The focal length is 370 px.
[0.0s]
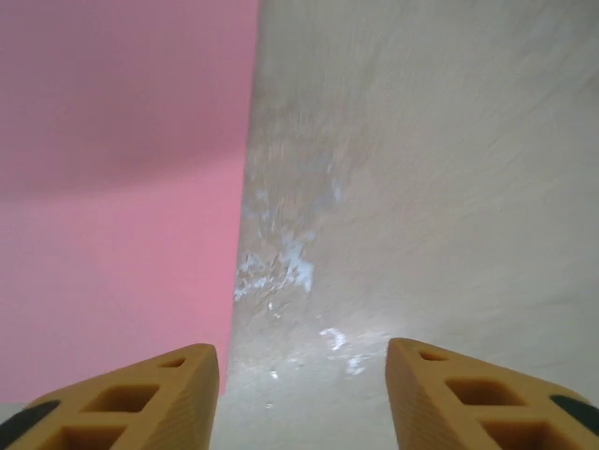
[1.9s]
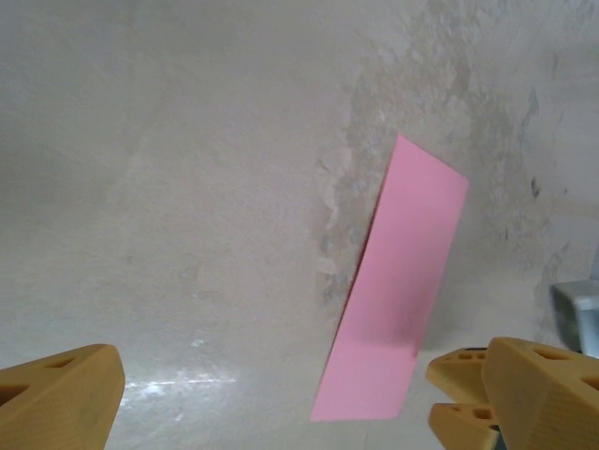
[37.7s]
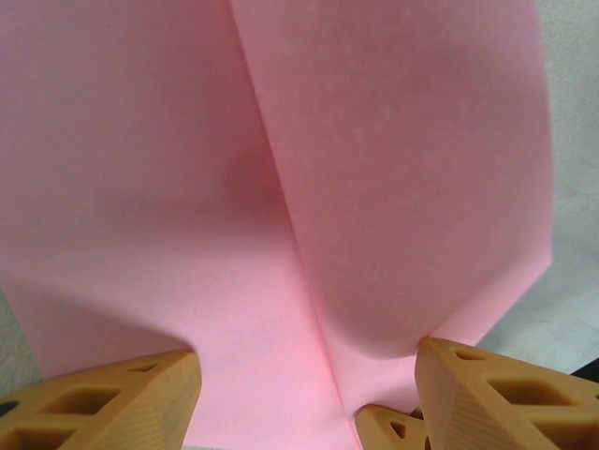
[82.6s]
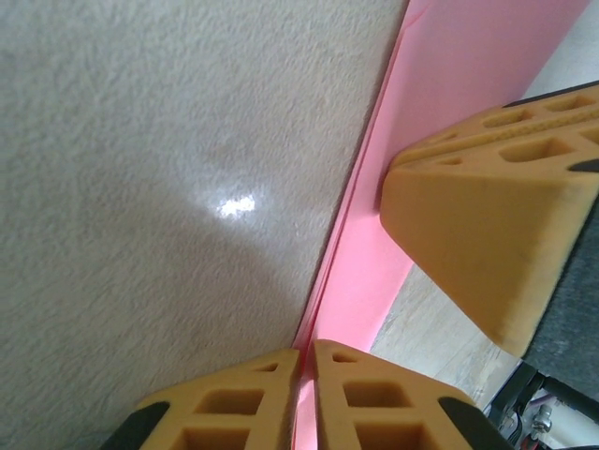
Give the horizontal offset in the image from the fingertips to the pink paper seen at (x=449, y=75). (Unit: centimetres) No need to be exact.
Around 4cm right.
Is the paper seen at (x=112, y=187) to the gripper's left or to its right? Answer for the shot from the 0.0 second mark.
For the paper seen at (x=112, y=187), it's left.
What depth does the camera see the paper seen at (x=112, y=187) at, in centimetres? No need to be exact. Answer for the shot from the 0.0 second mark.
Around 16cm.
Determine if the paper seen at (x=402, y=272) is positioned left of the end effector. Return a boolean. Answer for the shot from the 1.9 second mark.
False
